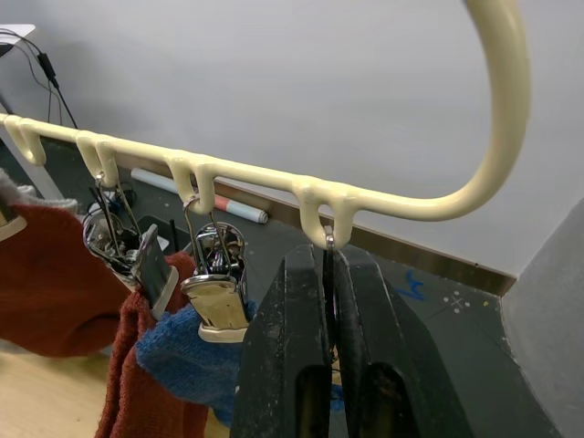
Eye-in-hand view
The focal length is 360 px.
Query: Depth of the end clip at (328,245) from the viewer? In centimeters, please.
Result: About 8.8 cm.
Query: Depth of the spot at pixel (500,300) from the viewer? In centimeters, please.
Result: About 98.4 cm.
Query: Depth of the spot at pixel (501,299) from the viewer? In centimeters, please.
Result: About 99.2 cm.
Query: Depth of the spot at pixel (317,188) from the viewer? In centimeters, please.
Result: About 8.7 cm.
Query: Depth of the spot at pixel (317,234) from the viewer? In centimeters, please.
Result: About 9.1 cm.
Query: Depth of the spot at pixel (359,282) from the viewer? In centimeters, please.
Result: About 7.4 cm.
